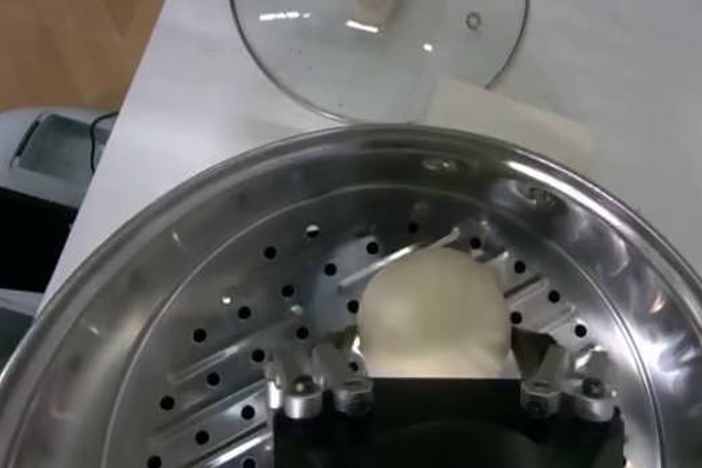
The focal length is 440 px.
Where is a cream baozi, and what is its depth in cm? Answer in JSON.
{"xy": [431, 309], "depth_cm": 22.5}
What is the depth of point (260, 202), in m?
0.209
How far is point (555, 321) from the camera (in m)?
0.236
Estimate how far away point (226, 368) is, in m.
0.224
